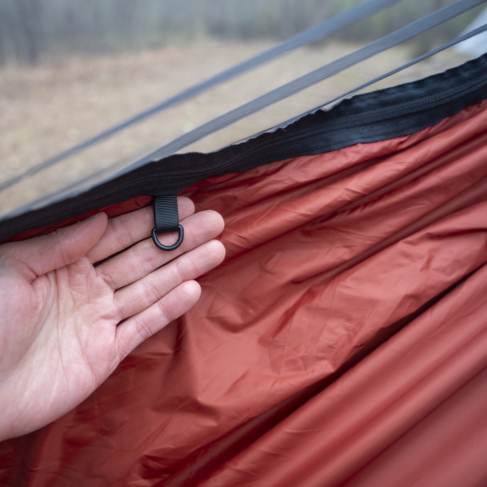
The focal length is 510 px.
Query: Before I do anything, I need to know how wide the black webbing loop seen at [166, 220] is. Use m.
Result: 0.014
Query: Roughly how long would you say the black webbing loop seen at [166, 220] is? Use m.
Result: 0.031
